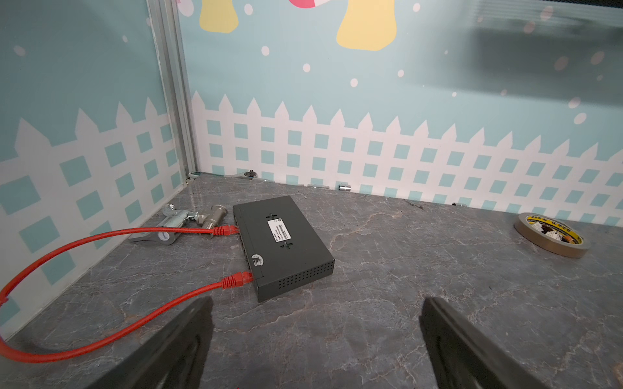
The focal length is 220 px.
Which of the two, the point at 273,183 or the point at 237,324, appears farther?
the point at 273,183

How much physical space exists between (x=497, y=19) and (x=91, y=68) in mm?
633

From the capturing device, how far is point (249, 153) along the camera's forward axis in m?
0.497

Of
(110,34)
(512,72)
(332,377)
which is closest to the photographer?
(332,377)

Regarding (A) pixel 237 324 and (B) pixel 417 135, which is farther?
(B) pixel 417 135

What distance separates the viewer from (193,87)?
0.443 metres

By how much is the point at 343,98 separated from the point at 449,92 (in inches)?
8.17

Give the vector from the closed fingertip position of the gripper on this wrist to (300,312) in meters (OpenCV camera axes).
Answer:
(-0.015, 0.077, 0.142)

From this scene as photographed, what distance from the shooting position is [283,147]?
1.599 feet

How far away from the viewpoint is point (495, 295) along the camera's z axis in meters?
0.288

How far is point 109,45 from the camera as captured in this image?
11.99 inches

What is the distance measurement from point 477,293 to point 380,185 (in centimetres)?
27.3

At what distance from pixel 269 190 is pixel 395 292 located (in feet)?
0.966

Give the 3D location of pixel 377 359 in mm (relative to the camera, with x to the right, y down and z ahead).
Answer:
(61, 153, 207)

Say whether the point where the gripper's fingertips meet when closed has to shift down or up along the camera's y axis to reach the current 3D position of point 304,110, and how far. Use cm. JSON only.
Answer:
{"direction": "up", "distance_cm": 20.3}

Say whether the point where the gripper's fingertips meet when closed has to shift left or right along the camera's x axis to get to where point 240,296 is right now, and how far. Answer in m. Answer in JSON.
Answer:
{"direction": "left", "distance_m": 0.083}

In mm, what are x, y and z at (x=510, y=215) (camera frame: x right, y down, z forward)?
(431, 54, 478)

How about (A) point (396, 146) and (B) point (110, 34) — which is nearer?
(B) point (110, 34)

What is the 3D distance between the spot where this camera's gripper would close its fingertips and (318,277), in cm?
18.9

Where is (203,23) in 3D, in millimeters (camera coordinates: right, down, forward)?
(-203, -284, 397)

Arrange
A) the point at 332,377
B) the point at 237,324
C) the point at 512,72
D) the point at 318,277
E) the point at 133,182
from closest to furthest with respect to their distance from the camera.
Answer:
the point at 332,377
the point at 237,324
the point at 318,277
the point at 133,182
the point at 512,72

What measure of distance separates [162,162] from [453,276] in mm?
537

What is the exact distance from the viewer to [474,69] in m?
0.411

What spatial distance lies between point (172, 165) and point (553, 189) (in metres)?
0.856

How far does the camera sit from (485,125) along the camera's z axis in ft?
1.481

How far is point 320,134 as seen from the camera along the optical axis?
47.2 centimetres

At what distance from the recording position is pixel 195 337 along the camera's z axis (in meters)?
0.085
